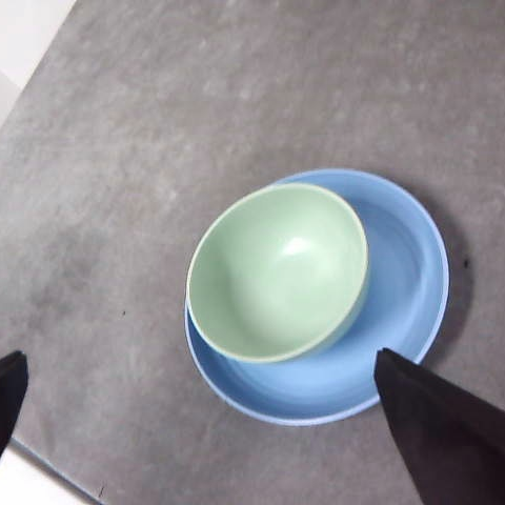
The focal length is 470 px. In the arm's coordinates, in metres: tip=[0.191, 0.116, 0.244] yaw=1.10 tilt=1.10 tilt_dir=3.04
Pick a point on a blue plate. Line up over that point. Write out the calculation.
Blue plate: pixel (326, 386)
Spot straight below the gripper: (425, 488)
Gap right in the picture ≈ -0.046 m
Gap up in the picture ≈ 0.065 m
Picture right, in the arm's axes = (cos(yaw), sin(yaw)) = (cos(1.10), sin(1.10)) = (0.454, 0.891)
Picture up, in the arm's axes = (-sin(yaw), cos(yaw)) = (-0.891, 0.454)
Move = gap right * picture right + gap up * picture up = -0.046 * (0.454, 0.891) + 0.065 * (-0.891, 0.454) = (-0.079, -0.011) m
Goal = tip + move = (0.191, 0.116) + (-0.079, -0.011) = (0.112, 0.105) m
Distance to move = sqrt((-0.079)^2 + (-0.011)^2) = 0.080 m
Lined up before moving (within 0.02 m)? 0.080 >= 0.02, so no
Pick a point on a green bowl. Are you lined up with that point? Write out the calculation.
Green bowl: pixel (275, 288)
Spot straight below the gripper: (425, 488)
Gap right in the picture ≈ -0.074 m
Gap up in the picture ≈ 0.149 m
Picture right, in the arm's axes = (cos(yaw), sin(yaw)) = (cos(1.10), sin(1.10)) = (0.454, 0.891)
Picture up, in the arm's axes = (-sin(yaw), cos(yaw)) = (-0.891, 0.454)
Move = gap right * picture right + gap up * picture up = -0.074 * (0.454, 0.891) + 0.149 * (-0.891, 0.454) = (-0.166, 0.002) m
Goal = tip + move = (0.191, 0.116) + (-0.166, 0.002) = (0.025, 0.118) m
Distance to move = sqrt((-0.166)^2 + 0.002^2) = 0.166 m
Lined up (within 0.02 m)? 0.166 >= 0.02, so no
